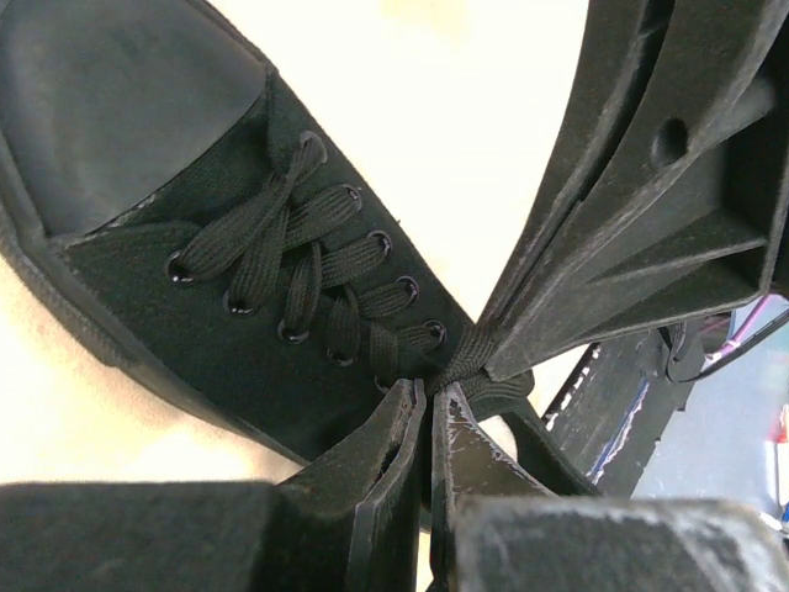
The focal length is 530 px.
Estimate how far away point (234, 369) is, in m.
0.146
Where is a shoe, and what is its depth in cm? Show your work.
Position in the image: (190, 225)
Endpoints: (43, 302), (297, 100)
Span in the image = √((297 − 43)² + (302 − 100)²) = 325 px
True span ≈ 8.0 cm
Distance = focal length × true span ÷ span in the image = 530 × 8.0 ÷ 325 = 13.0 cm
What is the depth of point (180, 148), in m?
0.124
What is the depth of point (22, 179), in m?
0.111
